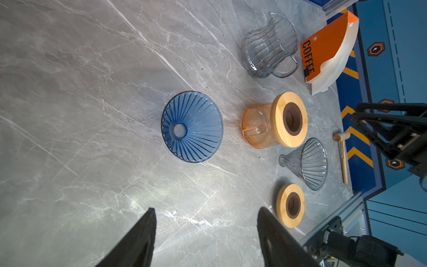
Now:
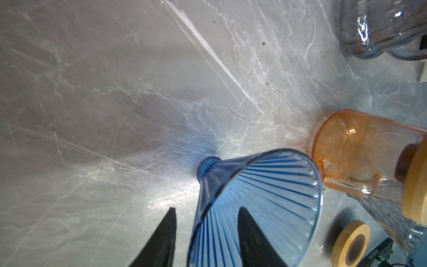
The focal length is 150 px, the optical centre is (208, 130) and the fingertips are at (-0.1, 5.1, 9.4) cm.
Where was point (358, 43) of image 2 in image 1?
[252, 69]
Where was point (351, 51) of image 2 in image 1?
[252, 74]
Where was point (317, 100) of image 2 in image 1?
[240, 99]
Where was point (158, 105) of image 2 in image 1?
[150, 92]
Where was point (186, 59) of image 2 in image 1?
[163, 73]
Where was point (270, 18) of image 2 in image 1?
[204, 58]
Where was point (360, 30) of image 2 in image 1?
[250, 63]
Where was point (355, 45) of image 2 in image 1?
[251, 70]
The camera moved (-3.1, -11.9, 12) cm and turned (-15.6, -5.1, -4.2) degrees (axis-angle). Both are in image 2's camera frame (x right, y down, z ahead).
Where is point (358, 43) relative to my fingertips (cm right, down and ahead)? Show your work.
Match in image 1: (252, 69)
Lens distortion: small
Corrected for the turn = (252, 69) rotated by (15.6, 5.1, 4.2) degrees = (283, 15)
Parallax in x = 283 - 358 = -75 px
Pixels from centre = 283 - 208 = 75 px
Depth = (focal length * move right - pixels from centre * move ahead) / parallax = (150 * (-3.1) - 75 * 12) / (-75) = (-465 - 900) / (-75) = -1365 / (-75) = 18.2 cm
Right of the camera: about 18.3 cm
Down from the camera: about -10.0 cm
Offset = (right, down, depth) - fingertips = (18.3, -10.0, 18.2) - (-0.1, 5.1, 9.4) = (18.4, -15.1, 8.8) cm
Would closing now pinch that exact spot? no
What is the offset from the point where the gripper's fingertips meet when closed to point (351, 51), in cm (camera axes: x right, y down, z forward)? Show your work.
Match in image 1: (252, 74)
Lens distortion: small
Corrected for the turn = (252, 74) rotated by (15.6, 5.1, 4.2) degrees = (282, 22)
Parallax in x = 282 - 351 = -69 px
Pixels from centre = 282 - 208 = 74 px
Depth = (focal length * move right - pixels from centre * move ahead) / parallax = (150 * (-3.1) - 74 * 12) / (-69) = (-465 - 888) / (-69) = -1353 / (-69) = 19.6 cm
Right of the camera: about 18.9 cm
Down from the camera: about -9.6 cm
Offset = (right, down, depth) - fingertips = (18.9, -9.6, 19.6) - (-0.1, 5.1, 9.4) = (19.0, -14.7, 10.2) cm
Would closing now pinch that exact spot? no
